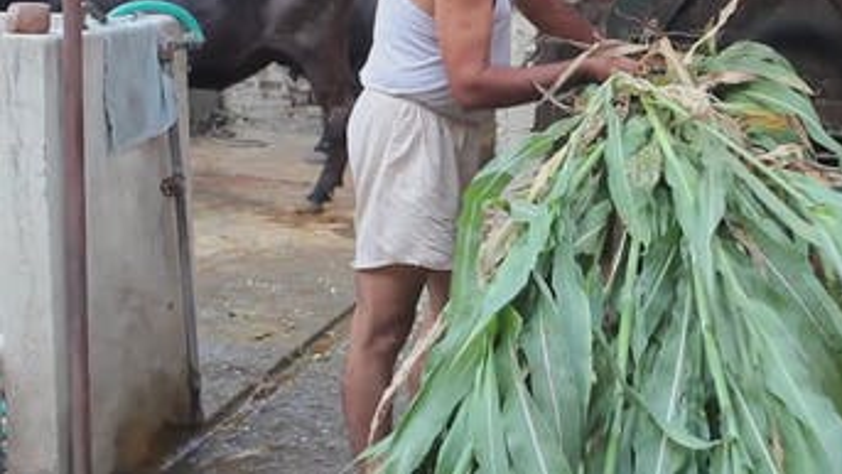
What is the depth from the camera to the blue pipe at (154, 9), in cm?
496.3
